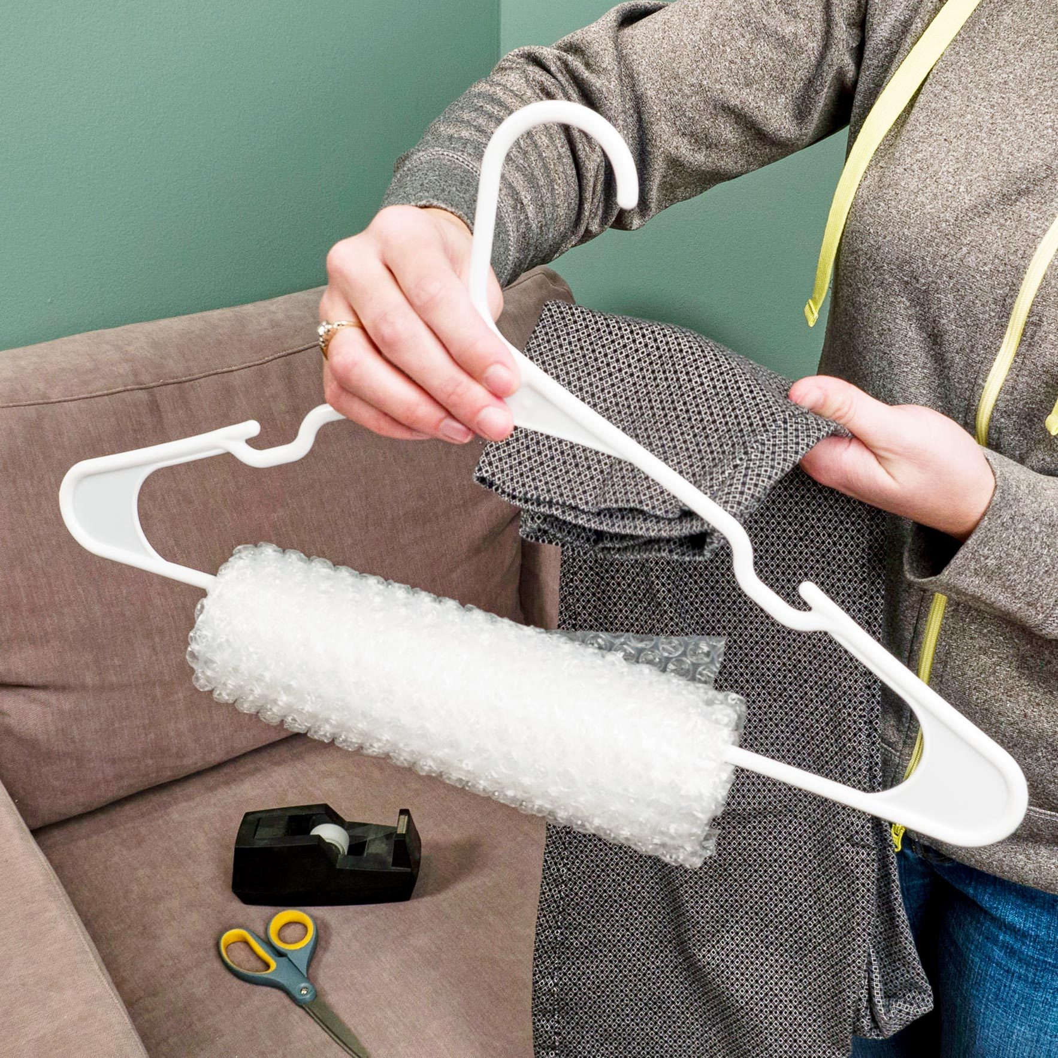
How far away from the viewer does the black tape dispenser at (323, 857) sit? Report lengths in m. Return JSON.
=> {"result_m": 1.047}
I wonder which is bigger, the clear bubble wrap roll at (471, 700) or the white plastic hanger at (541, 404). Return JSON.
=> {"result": "white plastic hanger"}
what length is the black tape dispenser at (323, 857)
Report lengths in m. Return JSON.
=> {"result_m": 0.133}
